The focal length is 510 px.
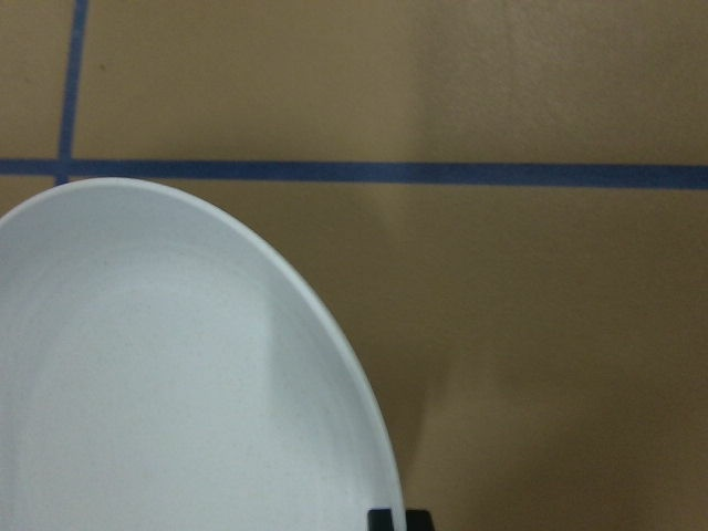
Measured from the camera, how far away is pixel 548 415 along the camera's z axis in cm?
21.7

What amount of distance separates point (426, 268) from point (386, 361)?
4.6 cm

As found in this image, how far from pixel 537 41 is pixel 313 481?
208mm

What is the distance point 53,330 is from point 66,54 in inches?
6.92

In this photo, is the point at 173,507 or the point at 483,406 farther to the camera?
the point at 483,406

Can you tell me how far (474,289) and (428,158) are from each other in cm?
6.4

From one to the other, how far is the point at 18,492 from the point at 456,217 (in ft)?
0.741

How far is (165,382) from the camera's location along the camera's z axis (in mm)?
198

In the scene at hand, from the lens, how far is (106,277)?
0.667 ft

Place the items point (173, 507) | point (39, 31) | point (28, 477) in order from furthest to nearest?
point (39, 31), point (28, 477), point (173, 507)

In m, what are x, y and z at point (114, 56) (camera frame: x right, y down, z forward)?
(-0.135, -0.116, 0.286)

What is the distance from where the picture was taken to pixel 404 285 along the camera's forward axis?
0.236 metres

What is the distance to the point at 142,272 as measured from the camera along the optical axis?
0.661 feet

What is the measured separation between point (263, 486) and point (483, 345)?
0.354ft

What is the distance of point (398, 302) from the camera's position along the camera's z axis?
0.236 meters

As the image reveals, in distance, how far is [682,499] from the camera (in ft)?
0.669

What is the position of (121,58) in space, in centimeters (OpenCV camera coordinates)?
(-13.1, -11.5, 28.5)

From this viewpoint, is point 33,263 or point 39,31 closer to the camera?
point 33,263

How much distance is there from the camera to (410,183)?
23.8cm

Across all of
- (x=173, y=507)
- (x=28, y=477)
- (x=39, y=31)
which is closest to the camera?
(x=173, y=507)

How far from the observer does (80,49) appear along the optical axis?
293 mm

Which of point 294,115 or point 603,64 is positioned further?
point 294,115

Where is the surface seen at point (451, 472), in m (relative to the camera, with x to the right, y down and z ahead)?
(0.042, 0.092, 0.225)
